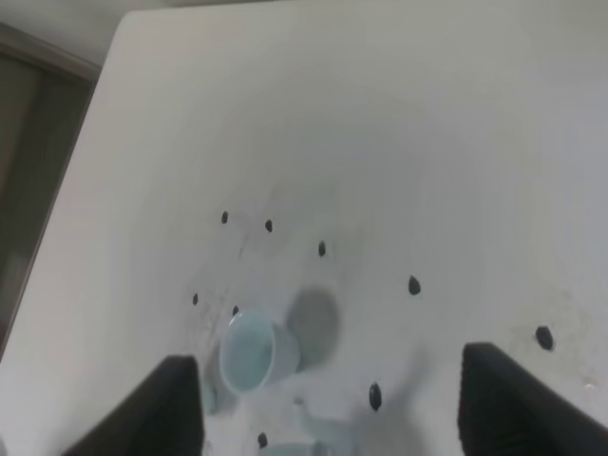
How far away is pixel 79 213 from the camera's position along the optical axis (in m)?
0.777

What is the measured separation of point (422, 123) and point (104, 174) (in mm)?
500

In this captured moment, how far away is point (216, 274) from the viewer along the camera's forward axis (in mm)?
506

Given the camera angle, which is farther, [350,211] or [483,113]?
[350,211]

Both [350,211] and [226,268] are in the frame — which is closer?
[350,211]

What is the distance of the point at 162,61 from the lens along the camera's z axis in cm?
70.5

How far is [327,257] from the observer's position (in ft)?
1.346

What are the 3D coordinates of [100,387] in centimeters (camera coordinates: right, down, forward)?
(-21.3, 16.3, 60.8)

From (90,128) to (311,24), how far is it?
45.2cm

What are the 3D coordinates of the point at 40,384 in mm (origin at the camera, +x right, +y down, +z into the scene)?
(-328, 190, 724)

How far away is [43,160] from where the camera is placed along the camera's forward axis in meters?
2.386

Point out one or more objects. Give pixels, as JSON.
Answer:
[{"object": "blue porcelain teapot", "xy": [309, 448]}]

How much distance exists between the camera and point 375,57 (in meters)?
0.428

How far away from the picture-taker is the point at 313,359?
0.395 m

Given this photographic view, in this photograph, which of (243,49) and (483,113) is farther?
(243,49)

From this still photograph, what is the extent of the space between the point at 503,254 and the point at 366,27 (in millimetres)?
223

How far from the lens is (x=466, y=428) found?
0.382 feet

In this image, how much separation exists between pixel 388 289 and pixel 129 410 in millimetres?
278
